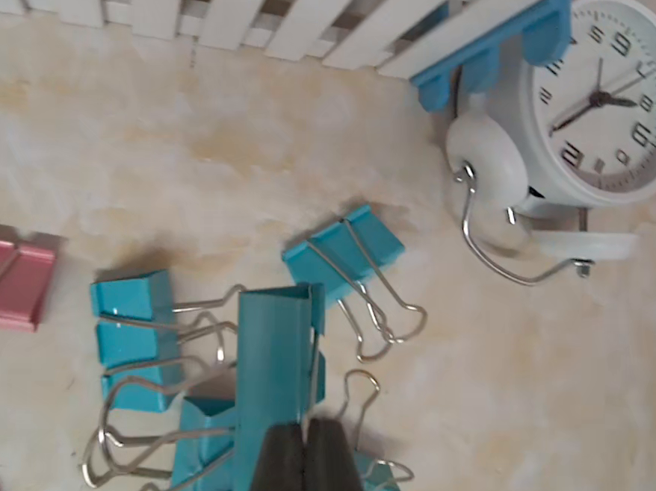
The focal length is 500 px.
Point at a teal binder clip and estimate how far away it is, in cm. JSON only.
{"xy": [347, 254], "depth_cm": 24.1}
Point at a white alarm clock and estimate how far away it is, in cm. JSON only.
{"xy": [575, 136], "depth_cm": 25.6}
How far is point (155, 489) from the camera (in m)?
0.219
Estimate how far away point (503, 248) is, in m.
0.287
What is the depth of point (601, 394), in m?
0.297
